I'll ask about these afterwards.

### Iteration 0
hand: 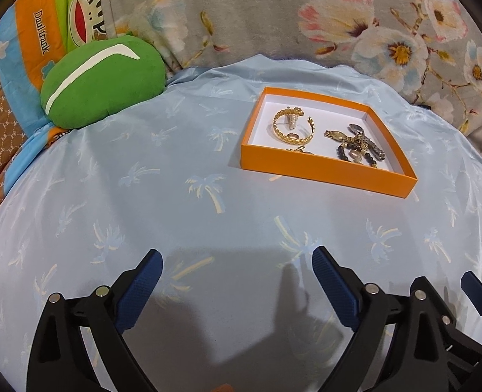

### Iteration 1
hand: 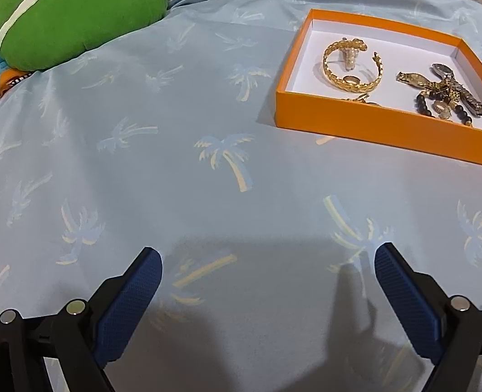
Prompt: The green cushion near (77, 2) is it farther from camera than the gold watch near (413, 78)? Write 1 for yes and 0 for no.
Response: 1

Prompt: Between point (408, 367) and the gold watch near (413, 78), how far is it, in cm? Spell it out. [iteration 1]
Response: Twenty-five centimetres

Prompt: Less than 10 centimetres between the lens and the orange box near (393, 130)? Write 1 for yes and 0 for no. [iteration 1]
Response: 0

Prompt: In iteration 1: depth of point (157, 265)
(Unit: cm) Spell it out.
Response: Eleven centimetres

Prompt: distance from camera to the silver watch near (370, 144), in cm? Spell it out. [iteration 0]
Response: Twenty-three centimetres

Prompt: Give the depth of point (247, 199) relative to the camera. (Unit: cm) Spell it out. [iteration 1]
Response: Sixteen centimetres

